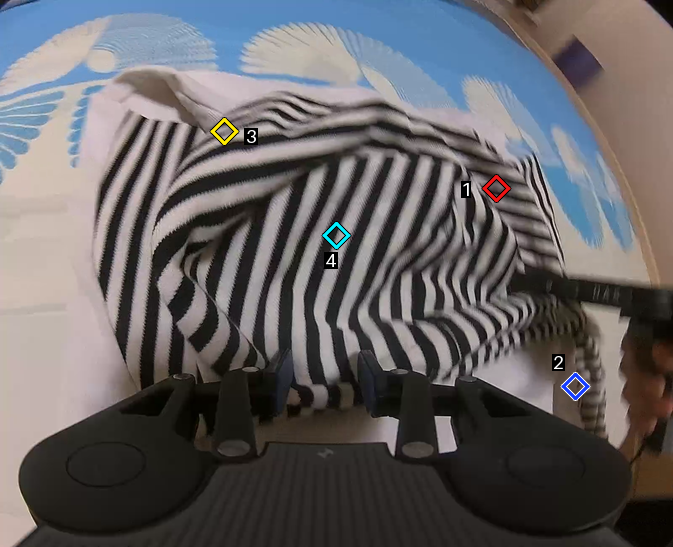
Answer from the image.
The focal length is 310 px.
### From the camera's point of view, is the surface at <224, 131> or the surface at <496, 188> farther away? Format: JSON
{"value": "surface at <496, 188>"}

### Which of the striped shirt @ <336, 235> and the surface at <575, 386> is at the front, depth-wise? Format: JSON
{"value": "striped shirt @ <336, 235>"}

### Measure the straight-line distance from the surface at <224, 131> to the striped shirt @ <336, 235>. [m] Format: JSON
{"value_m": 0.095}

